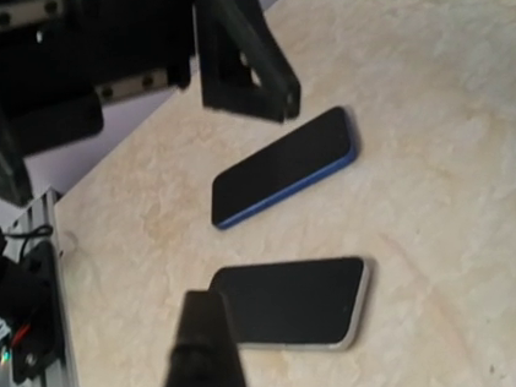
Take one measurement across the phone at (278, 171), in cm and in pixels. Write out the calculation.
Actual size ≈ 14.6 cm
Endpoints: (212, 210), (351, 129)
Apparent size = √((351 - 212)² + (210 - 129)²) = 161 px
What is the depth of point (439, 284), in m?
0.38
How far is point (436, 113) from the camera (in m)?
0.47
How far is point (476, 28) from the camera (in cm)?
49.3
